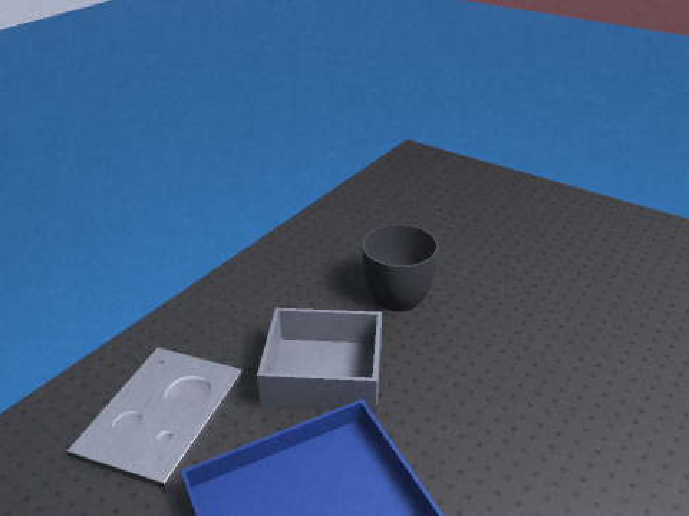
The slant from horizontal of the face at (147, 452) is 0°.
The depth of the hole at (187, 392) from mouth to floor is 0.4 centimetres.
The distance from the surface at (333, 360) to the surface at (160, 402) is 16.8 centimetres.
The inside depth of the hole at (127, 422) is 0.3 centimetres.
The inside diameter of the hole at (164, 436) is 1.3 centimetres.
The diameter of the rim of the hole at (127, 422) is 2.5 centimetres.
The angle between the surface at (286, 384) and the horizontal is 89°.
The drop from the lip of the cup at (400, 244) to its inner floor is 6.8 centimetres.
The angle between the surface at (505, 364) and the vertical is 90°.
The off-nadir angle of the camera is 55°.
